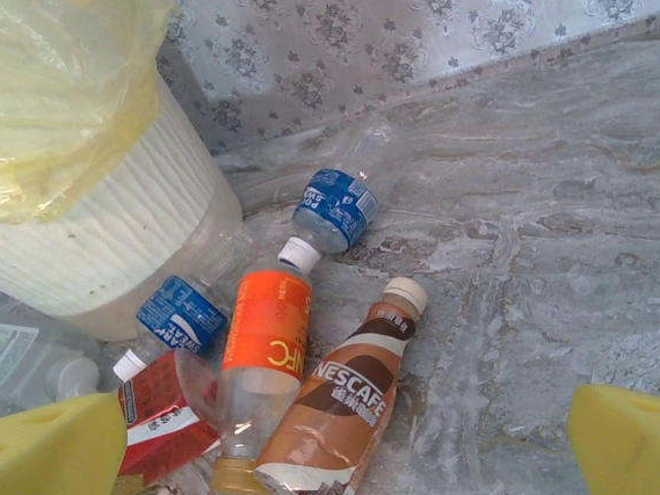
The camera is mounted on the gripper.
> Now find how far the red-labelled bottle @ column 160, row 420 is from the orange bottle @ column 265, row 346.
In the real scene, the orange bottle @ column 265, row 346 and the red-labelled bottle @ column 160, row 420 are separated by 8.1 centimetres, point to point.
> At what distance from the camera does the red-labelled bottle @ column 160, row 420 appear?
Looking through the camera, the red-labelled bottle @ column 160, row 420 is about 29.9 centimetres away.
> Which is nearer in depth, the coffee bottle @ column 340, row 415 or the blue-labelled bottle @ column 334, row 208?
In this photo, of the coffee bottle @ column 340, row 415 and the blue-labelled bottle @ column 334, row 208, the one closer to the camera is the coffee bottle.
> Find the real distance, not the image one, between the blue-labelled bottle @ column 334, row 208 and the coffee bottle @ column 340, row 415.
The 3D distance between the blue-labelled bottle @ column 334, row 208 and the coffee bottle @ column 340, row 415 comes to 17.3 centimetres.
> Estimate depth: the yellow bag @ column 50, row 66.
The camera sees the yellow bag @ column 50, row 66 at a depth of 26.6 centimetres.
> Quick one: depth of the orange bottle @ column 265, row 346?
Along the camera's viewing axis, the orange bottle @ column 265, row 346 is 31.4 centimetres out.
> ok so the surface at column 143, row 370 and the surface at column 381, row 6, which one is further away from the camera in this shot
Out of the surface at column 143, row 370 and the surface at column 381, row 6, the one further from the camera is the surface at column 381, row 6.
> Find the depth of the surface at column 523, row 350.
The picture puts the surface at column 523, row 350 at a depth of 30.0 centimetres.
